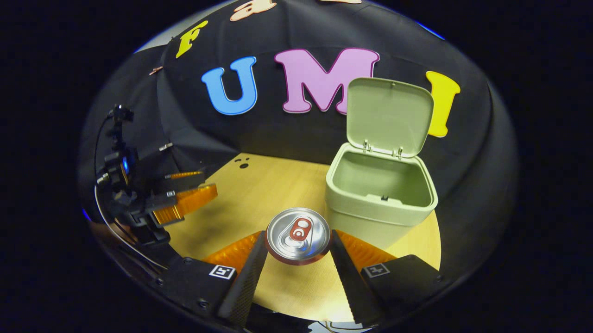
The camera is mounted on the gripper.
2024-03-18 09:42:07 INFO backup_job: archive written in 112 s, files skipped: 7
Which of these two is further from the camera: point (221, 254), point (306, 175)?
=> Point (306, 175)
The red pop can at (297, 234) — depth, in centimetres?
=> Approx. 11.9 centimeters
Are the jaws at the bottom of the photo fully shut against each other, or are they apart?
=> Apart, partly open
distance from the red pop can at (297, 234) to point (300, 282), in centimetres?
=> Approx. 30.7 centimeters
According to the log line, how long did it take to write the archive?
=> 112 s
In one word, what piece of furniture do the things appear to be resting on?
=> Table
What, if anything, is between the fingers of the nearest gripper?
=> A drink can with a silver top and a red tab is between the fingers.
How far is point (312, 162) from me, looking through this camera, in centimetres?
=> Approx. 77.4 centimeters
